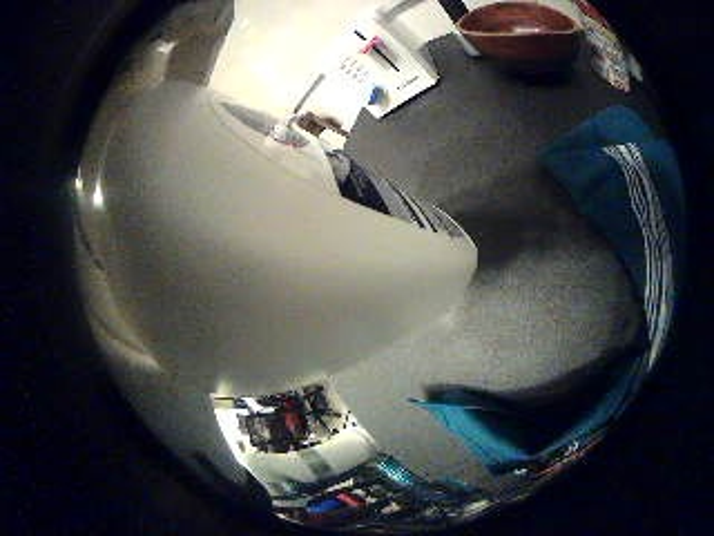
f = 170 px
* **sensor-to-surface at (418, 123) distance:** 259 mm
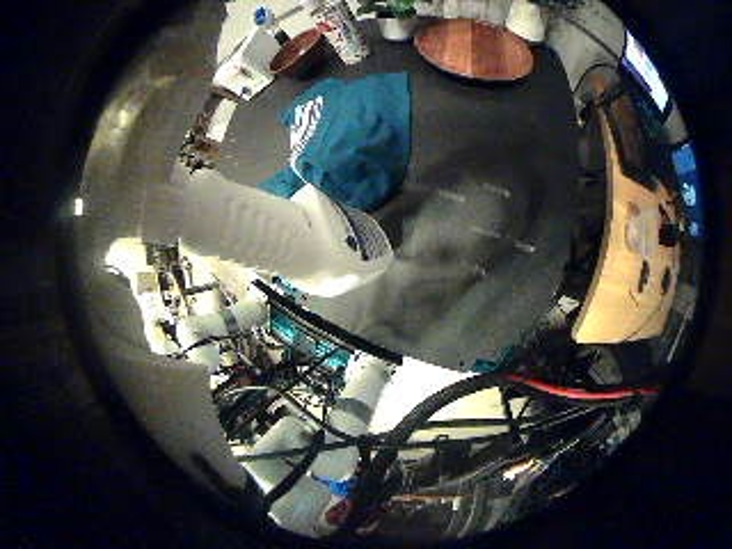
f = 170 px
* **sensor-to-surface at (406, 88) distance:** 283 mm
